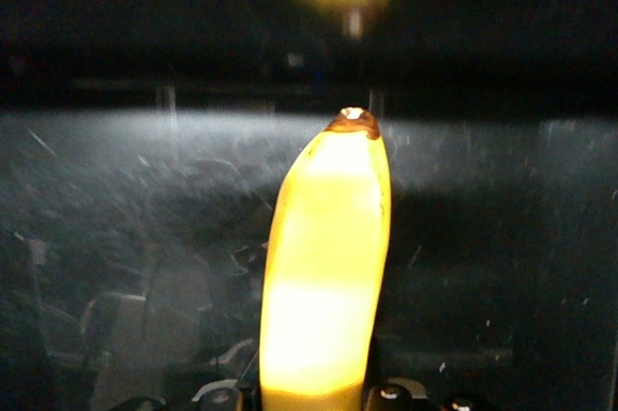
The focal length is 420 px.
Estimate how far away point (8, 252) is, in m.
0.154
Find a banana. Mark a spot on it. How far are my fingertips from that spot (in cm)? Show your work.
Where the fingertips would meet: at (320, 362), depth ≈ 16.4 cm
Banana: at (329, 233), depth ≈ 10.7 cm
Ahead = object depth − fingertip depth = 10.7 − 16.4 = -5.7 cm
Right of the fingertips ≈ 0.6 cm
Down from the fingertips ≈ -5.5 cm
Distance = √(ahead² + right² + down²) = √((-5.7)² + 0.6² + (-5.5)²) = 7.9 cm
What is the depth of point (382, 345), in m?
0.167
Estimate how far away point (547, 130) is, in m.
0.155
